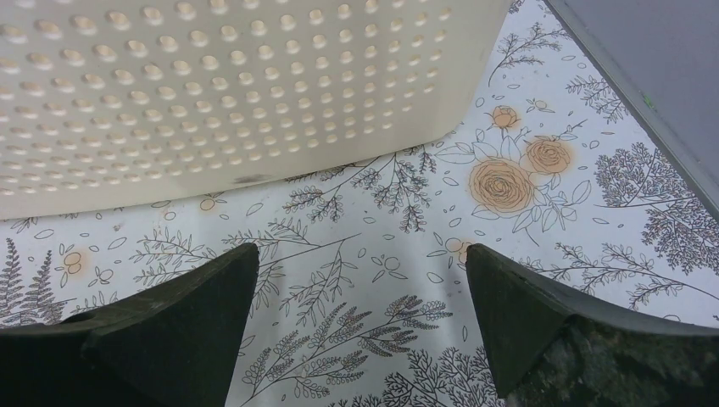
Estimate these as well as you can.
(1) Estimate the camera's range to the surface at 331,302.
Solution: About 19.3 cm.
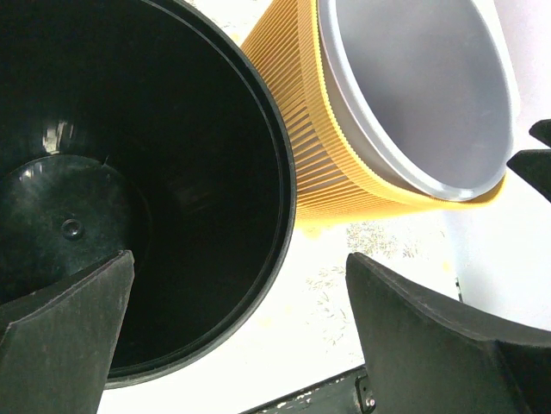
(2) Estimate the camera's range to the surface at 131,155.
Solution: About 40.7 cm.
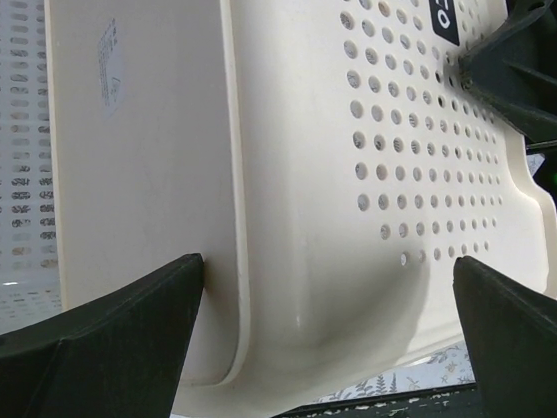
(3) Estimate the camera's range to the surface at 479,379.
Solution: About 11.8 cm.
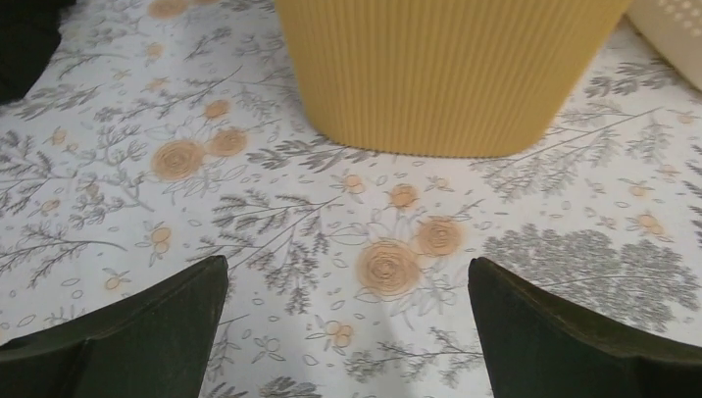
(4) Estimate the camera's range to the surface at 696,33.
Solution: About 31.9 cm.
